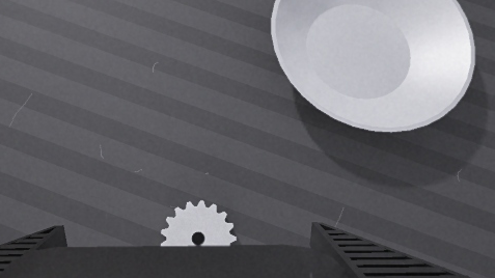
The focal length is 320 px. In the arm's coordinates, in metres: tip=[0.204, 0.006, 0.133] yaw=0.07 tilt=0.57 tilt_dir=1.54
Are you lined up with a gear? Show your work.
Gear: pixel (200, 223)
Spot straight below the gripper: (188, 234)
Gap right in the picture ≈ 0.009 m
Gap up in the picture ≈ 0.007 m
Picture right, in the arm's axes = (cos(yaw), sin(yaw)) = (cos(0.07), sin(0.07)) = (0.998, 0.070)
Picture up, in the arm's axes = (-sin(yaw), cos(yaw)) = (-0.070, 0.998)
Move = gap right × picture right + gap up × picture up = 0.009 × (0.998, 0.070) + 0.007 × (-0.070, 0.998) = (0.008, 0.008) m
New position = tip + move = (0.204, 0.006) + (0.008, 0.008) = (0.212, 0.014) m
Length of the move = √(0.008² + 0.008²) = 0.011 m
Lined up (within 0.02 m)? 0.011 < 0.02, so yes
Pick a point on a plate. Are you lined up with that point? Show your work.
Plate: pixel (373, 40)
Spot straight below the gripper: (188, 234)
Gap right in the picture ≈ 0.143 m
Gap up in the picture ≈ 0.144 m
Picture right, in the arm's axes = (cos(yaw), sin(yaw)) = (cos(0.07), sin(0.07)) = (0.998, 0.070)
Picture up, in the arm's axes = (-sin(yaw), cos(yaw)) = (-0.070, 0.998)
Move = gap right × picture right + gap up × picture up = 0.143 × (0.998, 0.070) + 0.144 × (-0.070, 0.998) = (0.133, 0.154) m
New position = tip + move = (0.204, 0.006) + (0.133, 0.154) = (0.337, 0.160) m
Length of the move = √(0.133² + 0.154²) = 0.203 m
Lined up (within 0.02 m)? 0.203 ≥ 0.02, so no
